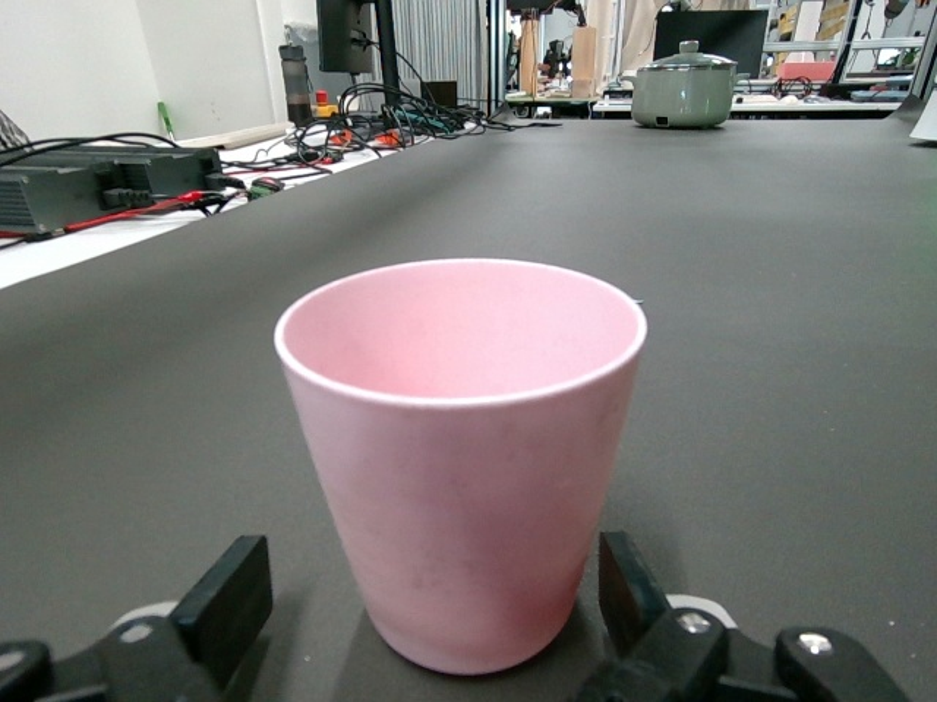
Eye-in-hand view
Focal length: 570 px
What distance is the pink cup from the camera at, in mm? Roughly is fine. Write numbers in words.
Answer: ninety-three millimetres
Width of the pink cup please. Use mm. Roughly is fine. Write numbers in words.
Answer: sixty-two millimetres
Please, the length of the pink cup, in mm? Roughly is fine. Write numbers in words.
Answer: ninety-five millimetres
